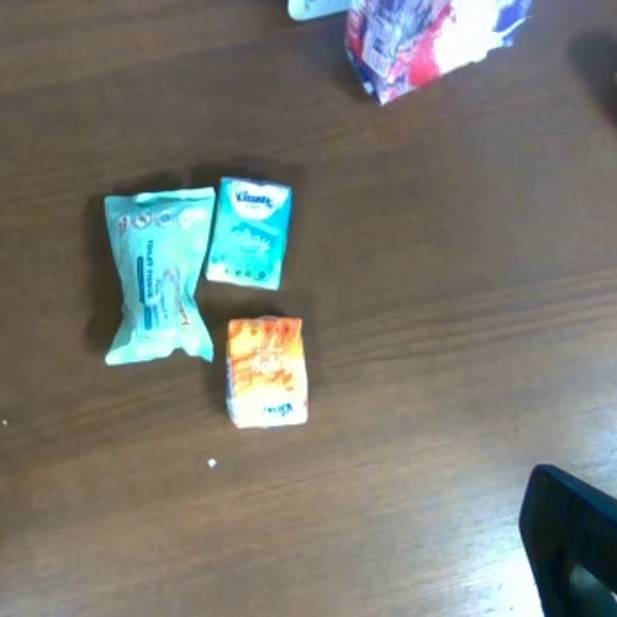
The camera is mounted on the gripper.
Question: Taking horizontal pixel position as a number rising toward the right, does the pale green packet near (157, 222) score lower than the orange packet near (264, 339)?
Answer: yes

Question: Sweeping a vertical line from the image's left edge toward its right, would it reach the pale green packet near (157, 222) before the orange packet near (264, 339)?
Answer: yes

